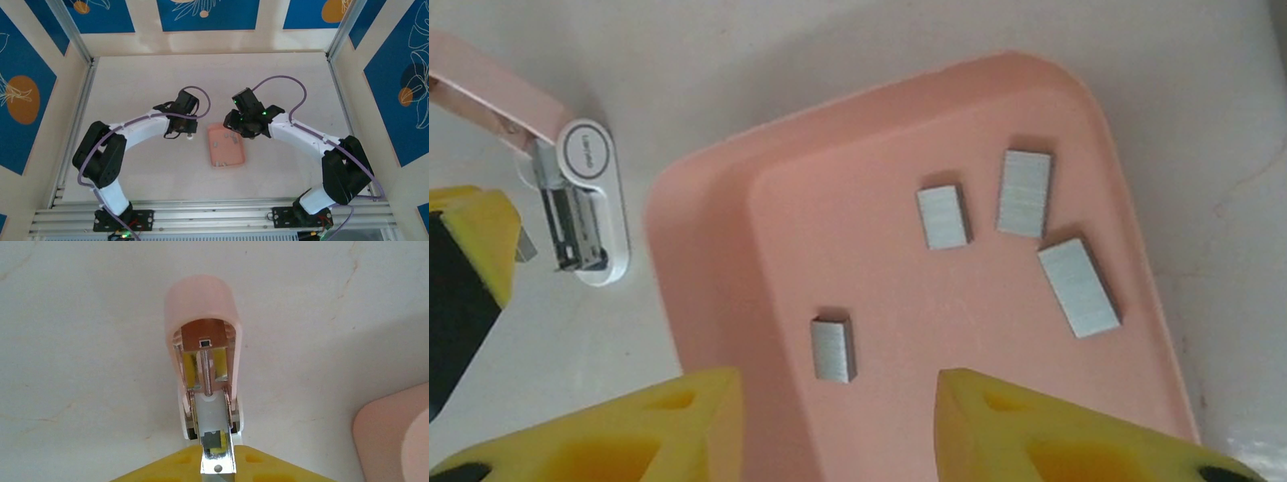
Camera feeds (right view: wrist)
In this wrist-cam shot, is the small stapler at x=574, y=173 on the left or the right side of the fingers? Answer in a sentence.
Measured against the claw, the small stapler at x=574, y=173 lies left.
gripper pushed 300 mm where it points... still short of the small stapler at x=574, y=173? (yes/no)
No
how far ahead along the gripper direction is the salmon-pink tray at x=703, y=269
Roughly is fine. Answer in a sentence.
The along-axis distance from the fingertips to the salmon-pink tray at x=703, y=269 works out to 10 cm.
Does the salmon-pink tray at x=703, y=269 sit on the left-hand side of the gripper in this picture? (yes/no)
Yes
